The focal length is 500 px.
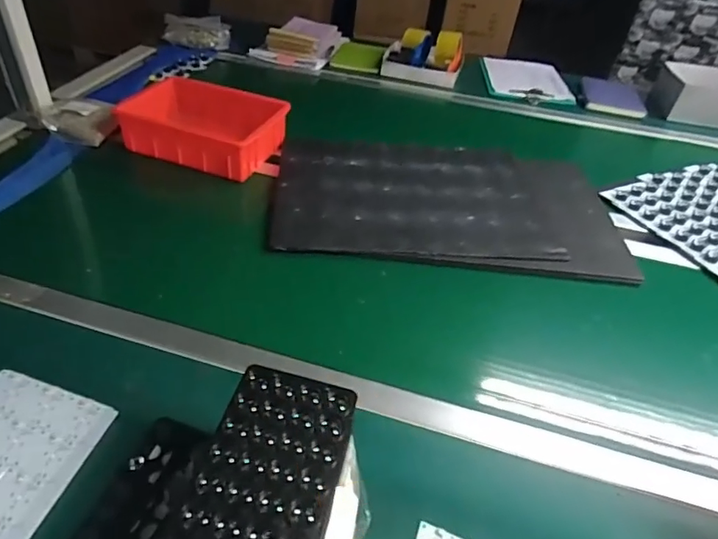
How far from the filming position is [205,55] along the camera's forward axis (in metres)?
1.326

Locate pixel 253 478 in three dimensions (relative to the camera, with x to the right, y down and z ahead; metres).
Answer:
(-0.079, 0.155, 0.364)

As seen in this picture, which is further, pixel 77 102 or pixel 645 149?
pixel 645 149

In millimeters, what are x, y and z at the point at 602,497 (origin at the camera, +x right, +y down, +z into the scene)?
(257, 242, 550)

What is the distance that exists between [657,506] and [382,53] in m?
1.209

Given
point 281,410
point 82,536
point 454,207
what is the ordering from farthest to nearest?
point 454,207 > point 82,536 > point 281,410

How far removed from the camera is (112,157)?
0.968m

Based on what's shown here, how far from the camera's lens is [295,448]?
1.268ft

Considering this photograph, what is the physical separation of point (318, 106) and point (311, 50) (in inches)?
7.20

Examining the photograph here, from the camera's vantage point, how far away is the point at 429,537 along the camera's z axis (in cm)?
49.2

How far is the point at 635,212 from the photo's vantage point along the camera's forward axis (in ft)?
3.128

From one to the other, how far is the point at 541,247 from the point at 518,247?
0.039 meters

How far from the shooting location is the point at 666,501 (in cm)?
54.4

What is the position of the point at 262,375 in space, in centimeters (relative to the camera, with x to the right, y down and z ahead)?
(-8.4, 9.1, 42.4)

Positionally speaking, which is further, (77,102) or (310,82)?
(310,82)

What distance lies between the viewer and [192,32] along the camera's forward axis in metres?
1.319

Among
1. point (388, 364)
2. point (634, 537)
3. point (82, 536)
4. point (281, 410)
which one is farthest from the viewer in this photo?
point (388, 364)

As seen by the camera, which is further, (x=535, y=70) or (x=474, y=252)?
(x=535, y=70)

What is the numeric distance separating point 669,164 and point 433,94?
67.0cm

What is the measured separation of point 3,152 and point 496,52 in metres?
2.126

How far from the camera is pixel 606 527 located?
1.717ft

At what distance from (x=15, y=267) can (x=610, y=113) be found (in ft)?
4.488

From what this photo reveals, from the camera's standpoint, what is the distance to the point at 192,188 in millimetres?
969
